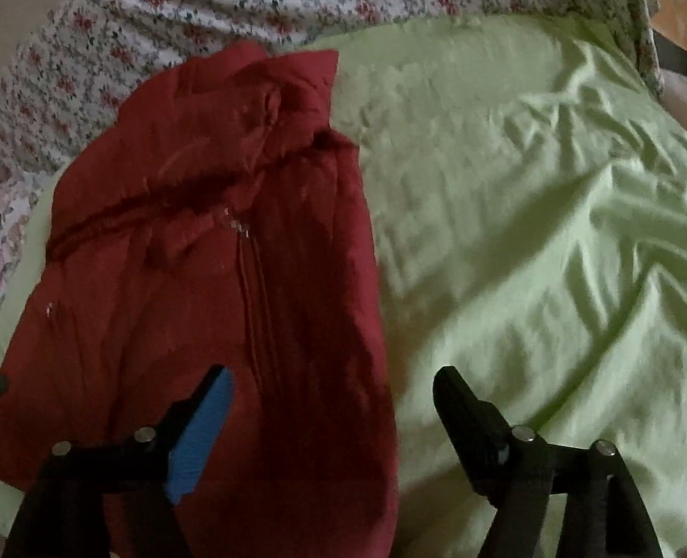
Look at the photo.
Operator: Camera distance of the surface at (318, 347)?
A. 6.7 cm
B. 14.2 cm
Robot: B. 14.2 cm
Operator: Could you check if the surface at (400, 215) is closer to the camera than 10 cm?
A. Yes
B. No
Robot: B. No
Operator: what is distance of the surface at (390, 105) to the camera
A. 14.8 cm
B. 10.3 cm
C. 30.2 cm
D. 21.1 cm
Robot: C. 30.2 cm
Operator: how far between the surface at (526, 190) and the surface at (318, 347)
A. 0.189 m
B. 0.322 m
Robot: A. 0.189 m
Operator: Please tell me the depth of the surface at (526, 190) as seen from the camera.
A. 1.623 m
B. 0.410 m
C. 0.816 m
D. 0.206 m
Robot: D. 0.206 m
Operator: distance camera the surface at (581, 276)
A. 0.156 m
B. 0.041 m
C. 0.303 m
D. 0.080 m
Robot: A. 0.156 m
